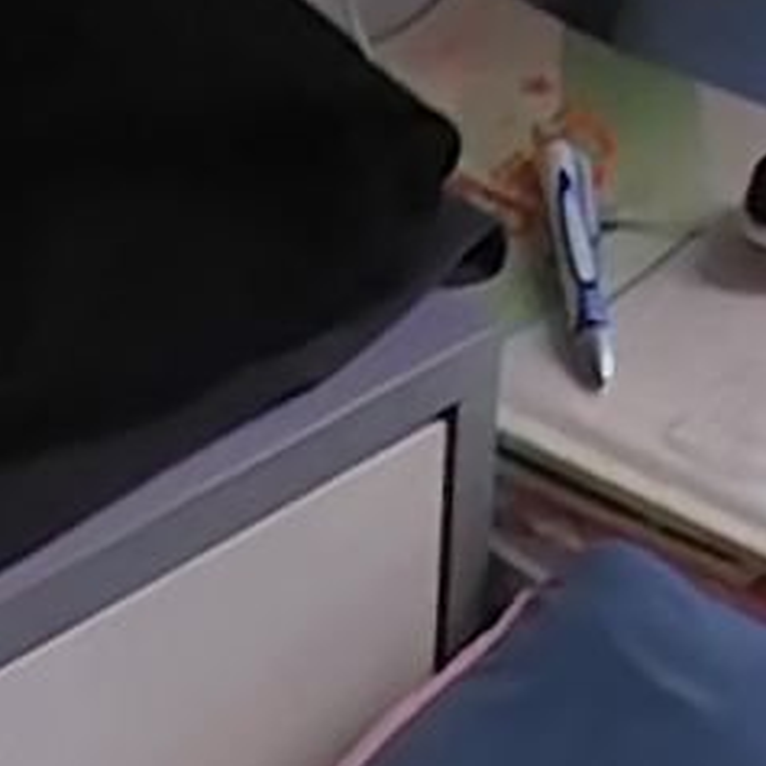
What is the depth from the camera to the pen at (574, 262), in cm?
62.3
